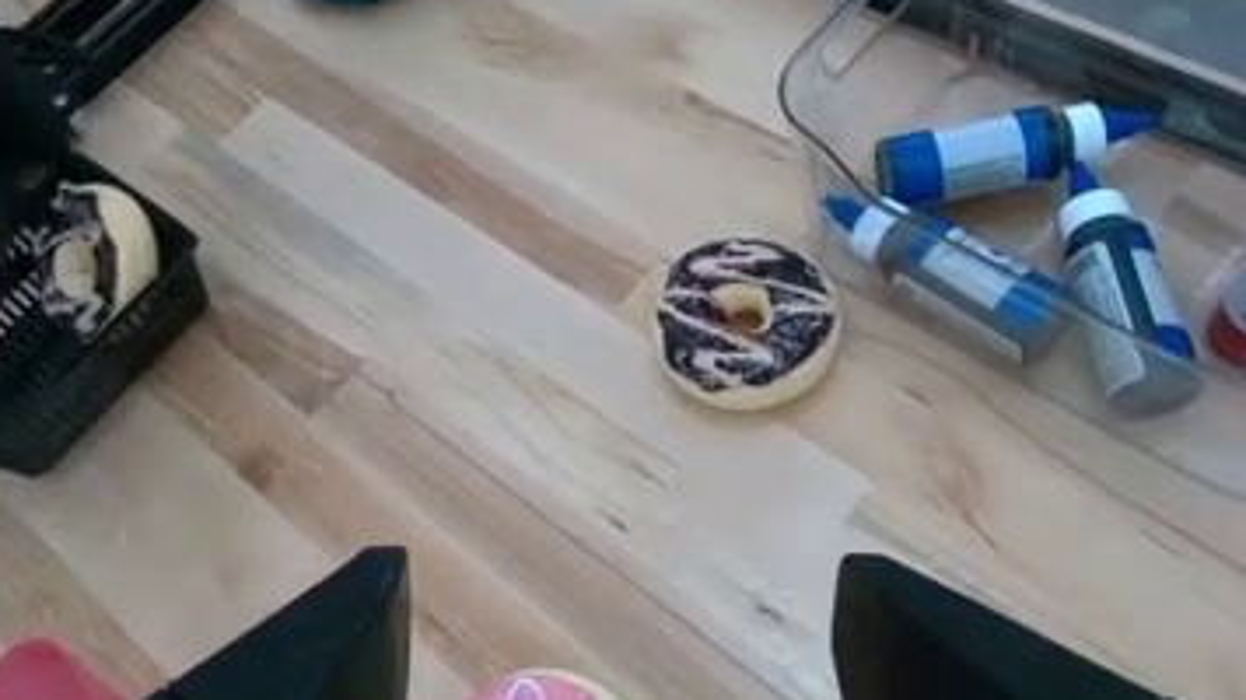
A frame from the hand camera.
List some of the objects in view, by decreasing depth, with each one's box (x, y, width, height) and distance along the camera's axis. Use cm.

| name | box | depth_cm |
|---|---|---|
| chocolate frosted donut | [654, 238, 186, 172] | 51.0 |
| blue glue bottle | [875, 102, 283, 104] | 50.5 |
| blue glue bottle | [822, 196, 242, 168] | 47.6 |
| blue glue bottle | [1057, 161, 143, 259] | 42.8 |

